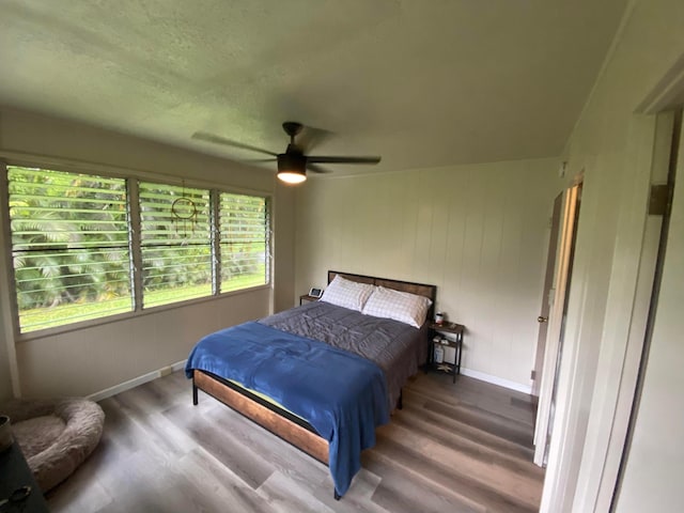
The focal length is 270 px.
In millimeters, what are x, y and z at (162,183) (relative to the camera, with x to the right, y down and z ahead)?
(-1829, -748, 2801)

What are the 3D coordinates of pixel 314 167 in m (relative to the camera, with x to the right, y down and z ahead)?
(-0.30, -0.99, 3.04)

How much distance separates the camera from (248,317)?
3.82 metres

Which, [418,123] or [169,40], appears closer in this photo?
[169,40]

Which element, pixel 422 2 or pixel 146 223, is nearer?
pixel 422 2

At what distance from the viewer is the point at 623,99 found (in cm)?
90

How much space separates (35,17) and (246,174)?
2529 millimetres

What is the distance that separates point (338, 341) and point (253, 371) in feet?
2.57

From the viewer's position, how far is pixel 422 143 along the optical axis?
93.4 inches

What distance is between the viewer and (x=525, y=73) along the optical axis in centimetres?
130

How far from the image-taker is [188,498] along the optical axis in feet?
5.38

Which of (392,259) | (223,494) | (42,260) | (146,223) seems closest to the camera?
(223,494)

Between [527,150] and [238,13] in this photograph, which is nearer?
[238,13]

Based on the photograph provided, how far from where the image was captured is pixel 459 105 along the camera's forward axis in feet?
5.40

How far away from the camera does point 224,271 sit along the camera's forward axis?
3488 millimetres

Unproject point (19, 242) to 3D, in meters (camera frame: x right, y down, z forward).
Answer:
(-2.41, -0.11, 2.05)

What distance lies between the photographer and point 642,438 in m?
0.73

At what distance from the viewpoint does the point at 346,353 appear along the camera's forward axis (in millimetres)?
2229

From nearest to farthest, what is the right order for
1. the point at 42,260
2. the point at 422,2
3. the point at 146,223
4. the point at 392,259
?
the point at 422,2, the point at 42,260, the point at 146,223, the point at 392,259

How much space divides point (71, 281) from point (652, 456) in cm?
344

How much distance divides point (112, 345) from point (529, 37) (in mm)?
3647

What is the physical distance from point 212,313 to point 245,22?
121 inches

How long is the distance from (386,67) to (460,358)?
2.90 metres
